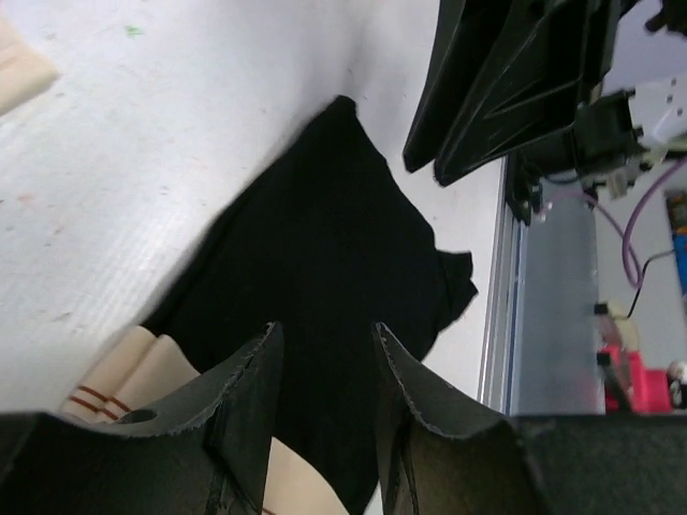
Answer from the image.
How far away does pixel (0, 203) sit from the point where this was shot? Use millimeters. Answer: 129 millimeters.
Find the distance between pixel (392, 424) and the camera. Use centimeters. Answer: 8.6 centimeters.
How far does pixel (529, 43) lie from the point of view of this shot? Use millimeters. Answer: 189 millimeters.
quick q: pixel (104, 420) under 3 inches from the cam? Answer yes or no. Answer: No.
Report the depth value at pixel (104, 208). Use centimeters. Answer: 15.3 centimeters.
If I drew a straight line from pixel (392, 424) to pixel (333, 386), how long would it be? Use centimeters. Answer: 14.6 centimeters.
